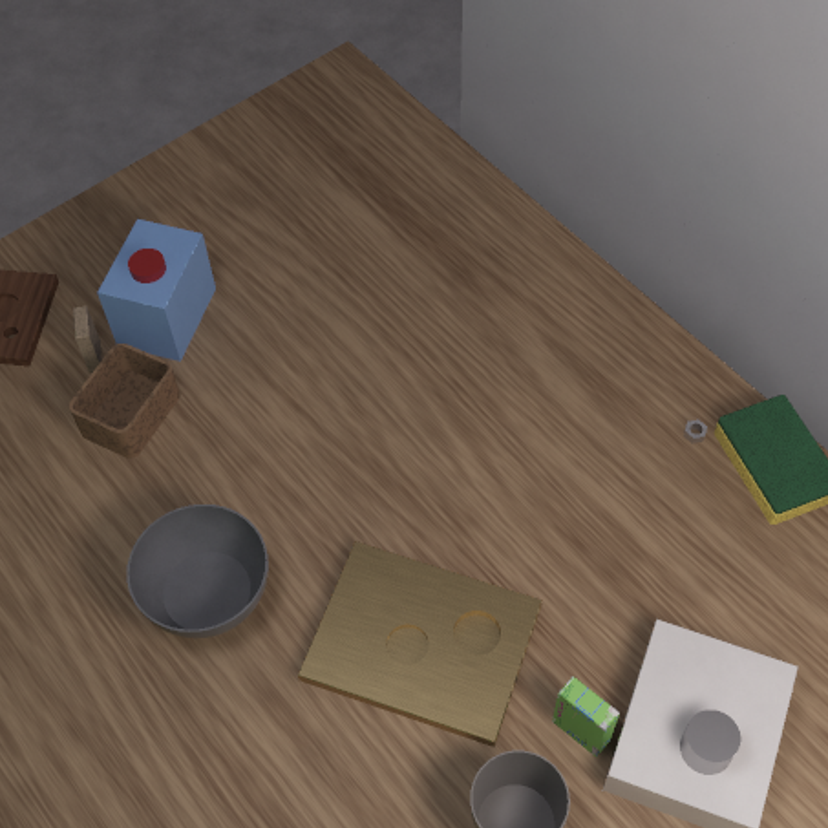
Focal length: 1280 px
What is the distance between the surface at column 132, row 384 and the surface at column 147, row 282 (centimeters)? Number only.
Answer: 9
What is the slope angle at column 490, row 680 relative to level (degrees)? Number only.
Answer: 0
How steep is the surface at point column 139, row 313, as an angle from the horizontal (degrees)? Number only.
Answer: 90
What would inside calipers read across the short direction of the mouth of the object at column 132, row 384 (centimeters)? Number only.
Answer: 5
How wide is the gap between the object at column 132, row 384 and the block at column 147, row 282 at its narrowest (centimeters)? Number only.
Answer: 2
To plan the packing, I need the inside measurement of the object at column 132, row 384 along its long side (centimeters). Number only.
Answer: 7
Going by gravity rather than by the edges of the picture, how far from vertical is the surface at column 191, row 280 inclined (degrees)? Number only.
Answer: 1
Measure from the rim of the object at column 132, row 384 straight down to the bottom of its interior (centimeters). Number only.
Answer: 4
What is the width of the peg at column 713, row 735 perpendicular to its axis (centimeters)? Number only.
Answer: 3
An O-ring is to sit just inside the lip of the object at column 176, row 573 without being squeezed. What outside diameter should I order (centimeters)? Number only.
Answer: 10
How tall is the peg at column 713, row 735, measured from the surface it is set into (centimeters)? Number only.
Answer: 3
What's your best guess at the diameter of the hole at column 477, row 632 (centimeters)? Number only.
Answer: 3
